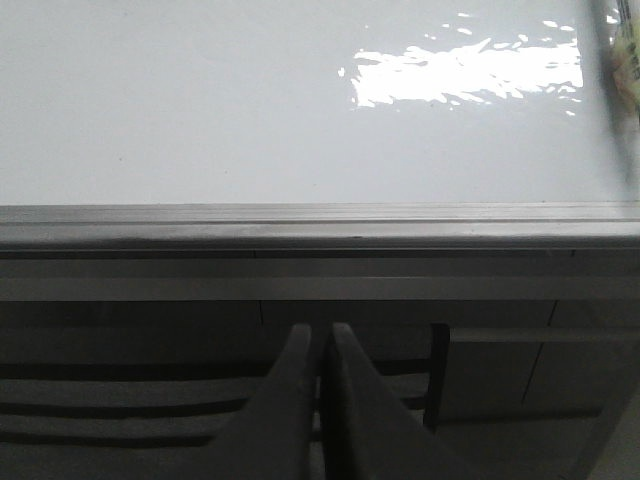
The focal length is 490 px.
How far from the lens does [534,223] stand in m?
0.235

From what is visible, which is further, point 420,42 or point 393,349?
point 393,349

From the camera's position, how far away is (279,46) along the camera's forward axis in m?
0.259

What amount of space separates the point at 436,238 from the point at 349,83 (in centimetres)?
9.1

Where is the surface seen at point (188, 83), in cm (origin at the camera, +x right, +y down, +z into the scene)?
(-6.8, -7.1, 25.7)

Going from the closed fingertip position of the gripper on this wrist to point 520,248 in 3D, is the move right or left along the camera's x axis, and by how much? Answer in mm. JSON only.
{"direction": "right", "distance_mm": 96}

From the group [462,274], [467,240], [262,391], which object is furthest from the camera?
[462,274]

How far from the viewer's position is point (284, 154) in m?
0.249

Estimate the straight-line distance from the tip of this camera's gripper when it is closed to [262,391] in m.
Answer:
0.036

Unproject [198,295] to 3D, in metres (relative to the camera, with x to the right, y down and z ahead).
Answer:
(-0.068, 0.042, 0.274)

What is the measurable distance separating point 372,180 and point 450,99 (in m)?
0.058

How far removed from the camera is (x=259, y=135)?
251 mm

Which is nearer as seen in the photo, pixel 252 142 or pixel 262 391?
pixel 262 391

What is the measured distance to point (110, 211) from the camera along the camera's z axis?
0.245 metres

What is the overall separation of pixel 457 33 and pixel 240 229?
0.150m

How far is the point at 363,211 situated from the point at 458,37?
4.10 inches

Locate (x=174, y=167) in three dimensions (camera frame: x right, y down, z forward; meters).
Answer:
(-0.074, -0.027, 0.250)

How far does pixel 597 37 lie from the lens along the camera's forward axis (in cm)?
25.3

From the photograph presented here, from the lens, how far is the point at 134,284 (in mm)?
264

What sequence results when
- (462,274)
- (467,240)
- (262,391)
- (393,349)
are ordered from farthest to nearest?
1. (393,349)
2. (462,274)
3. (467,240)
4. (262,391)

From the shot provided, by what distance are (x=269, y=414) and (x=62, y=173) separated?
22.0cm

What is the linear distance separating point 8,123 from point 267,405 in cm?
24.8

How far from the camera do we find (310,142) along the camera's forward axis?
250 mm

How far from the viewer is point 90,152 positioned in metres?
0.252

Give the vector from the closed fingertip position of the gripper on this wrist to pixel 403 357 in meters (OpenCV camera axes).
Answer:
(0.060, 0.066, 0.241)

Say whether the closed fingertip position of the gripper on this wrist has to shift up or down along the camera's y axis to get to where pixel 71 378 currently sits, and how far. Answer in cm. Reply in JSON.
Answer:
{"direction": "down", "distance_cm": 8.5}

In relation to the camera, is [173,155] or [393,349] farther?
[393,349]
